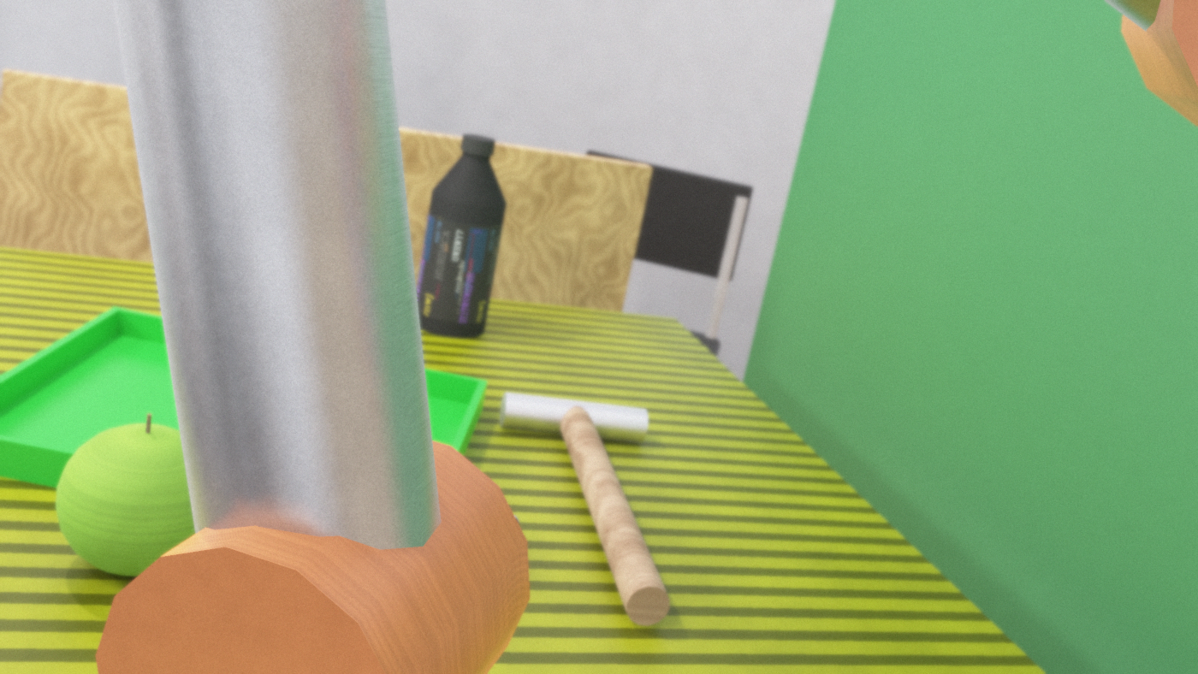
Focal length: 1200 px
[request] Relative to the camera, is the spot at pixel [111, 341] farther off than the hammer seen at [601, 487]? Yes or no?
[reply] yes
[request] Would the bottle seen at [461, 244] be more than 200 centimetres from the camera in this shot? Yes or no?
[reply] no
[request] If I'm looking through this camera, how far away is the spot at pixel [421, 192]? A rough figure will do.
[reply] Its depth is about 137 centimetres.
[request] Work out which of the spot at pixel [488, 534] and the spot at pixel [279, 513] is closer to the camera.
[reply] The spot at pixel [279, 513] is nearer the lens.
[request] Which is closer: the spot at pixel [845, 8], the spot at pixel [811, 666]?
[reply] The spot at pixel [811, 666] is the nearer one.
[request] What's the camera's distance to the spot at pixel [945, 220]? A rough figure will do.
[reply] Close to 102 centimetres.
